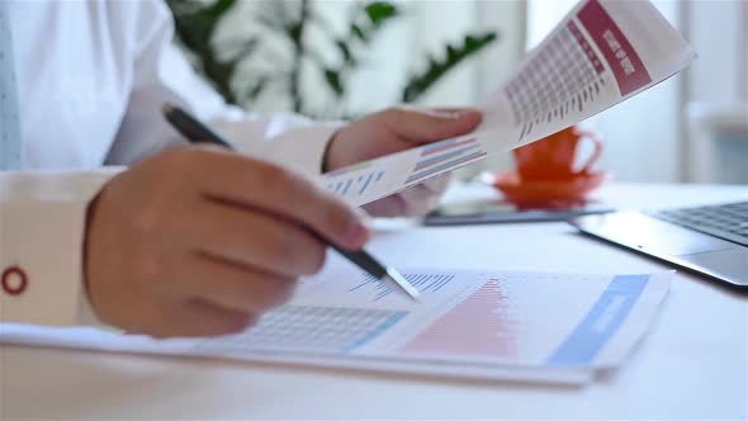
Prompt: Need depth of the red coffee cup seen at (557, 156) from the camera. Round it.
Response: about 92cm

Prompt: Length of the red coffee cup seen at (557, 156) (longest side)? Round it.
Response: about 7cm

